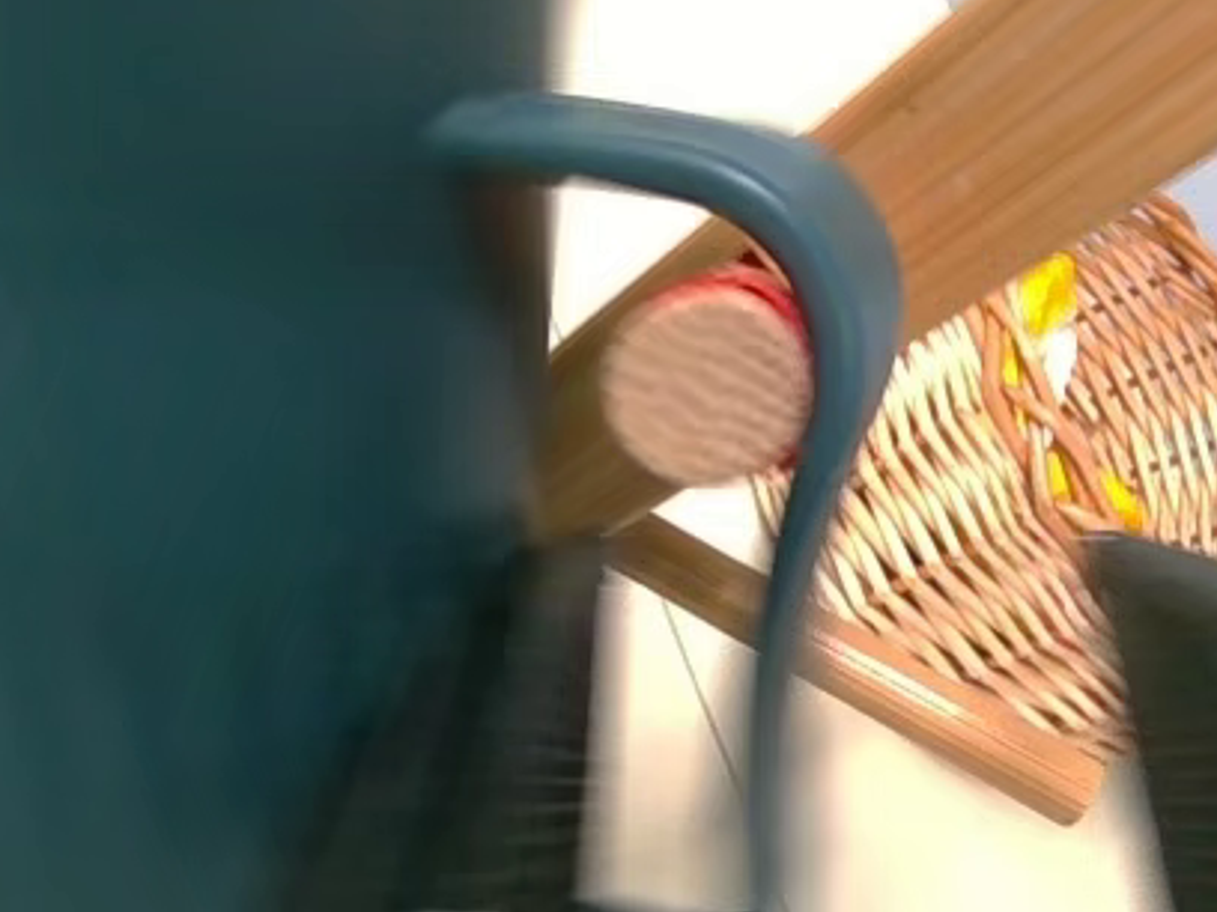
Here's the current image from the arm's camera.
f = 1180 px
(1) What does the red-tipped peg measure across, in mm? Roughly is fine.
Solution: 16 mm
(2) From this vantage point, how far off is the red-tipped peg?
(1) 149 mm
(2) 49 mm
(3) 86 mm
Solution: 3
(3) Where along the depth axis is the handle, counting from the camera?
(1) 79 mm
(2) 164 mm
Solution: 1
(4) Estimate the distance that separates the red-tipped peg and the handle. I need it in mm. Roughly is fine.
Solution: 12 mm
